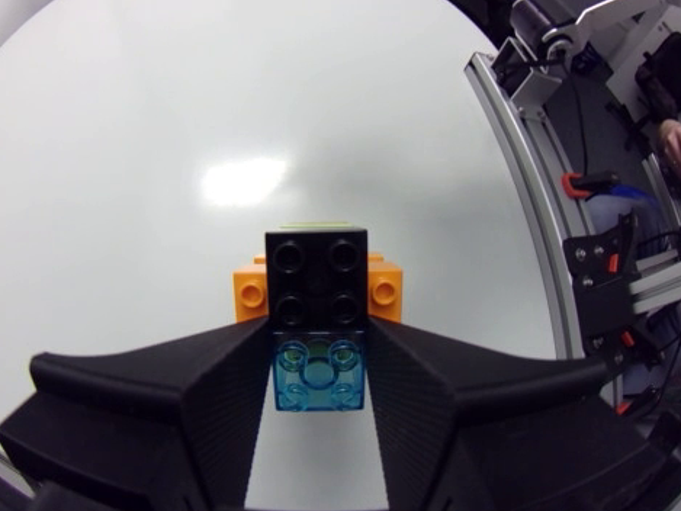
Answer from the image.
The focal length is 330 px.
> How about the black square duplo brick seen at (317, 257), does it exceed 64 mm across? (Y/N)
N
